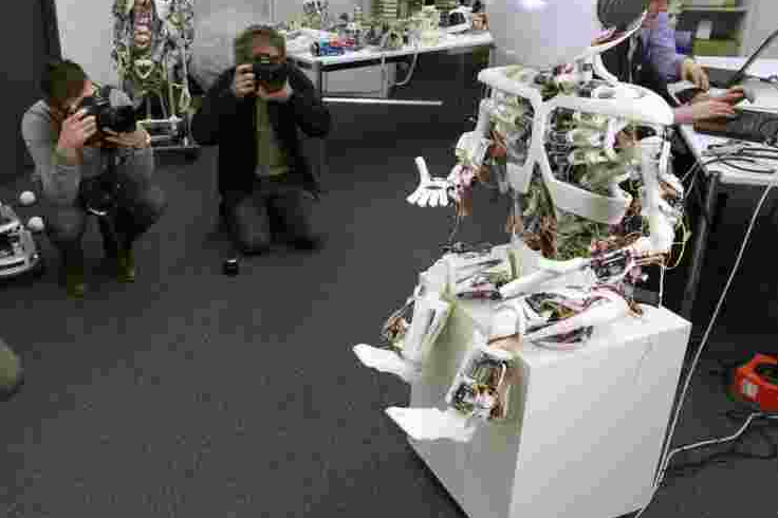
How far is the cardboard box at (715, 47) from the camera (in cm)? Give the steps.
Endpoints: (692, 47), (738, 48)
Real size: about 32.0 cm
Size in the image = sqrt((738 - 692)^2 + (48 - 47)^2) = 46 px
Focal length: about 710 px
Distance from the camera = focal length * real size / size in the image = 710 * 32.0 / 46 = 493.9 cm
